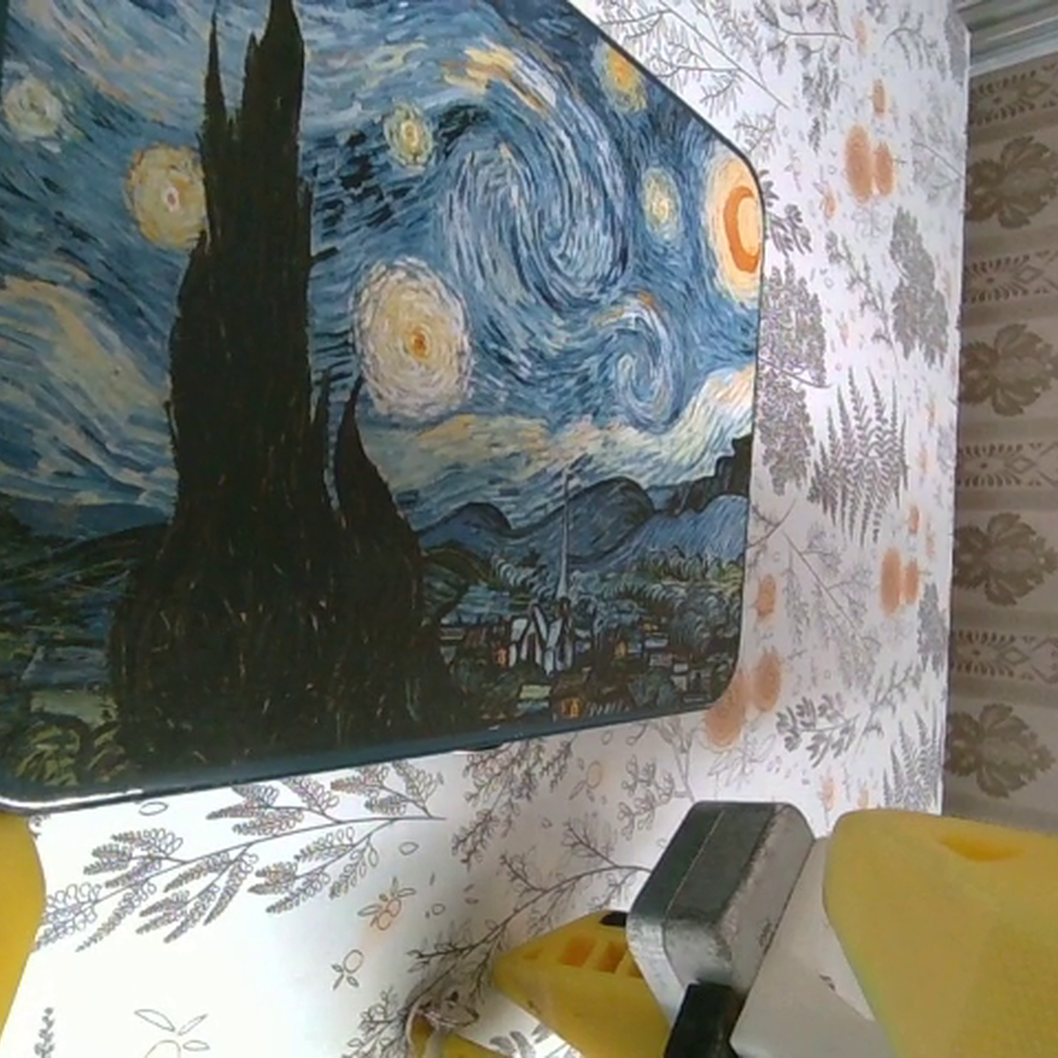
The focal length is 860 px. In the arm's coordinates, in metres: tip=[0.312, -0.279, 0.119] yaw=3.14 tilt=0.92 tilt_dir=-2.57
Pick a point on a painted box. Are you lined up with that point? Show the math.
Painted box: pixel (355, 375)
Spot straight below the gripper: (302, 792)
Error right in the image ≈ 0.009 m
Error up in the image ≈ 0.056 m
Image right, in the arm's axes = (cos(yaw), sin(yaw)) = (cos(3.14), sin(3.14)) = (-1.000, 0.002)
Image up, in the arm's axes = (-sin(yaw), cos(yaw)) = (-0.002, -1.000)
Move = error right * image right + error up * image up = 0.009 * (-1.000, 0.002) + 0.056 * (-0.002, -1.000) = (-0.009, -0.056) m
Target = tip + move = (0.312, -0.279) + (-0.009, -0.056) = (0.303, -0.335) m
Length of the move = sqrt((-0.009)^2 + (-0.056)^2) = 0.057 m
Lined up (within 0.02 m)? 0.057 >= 0.02, so no
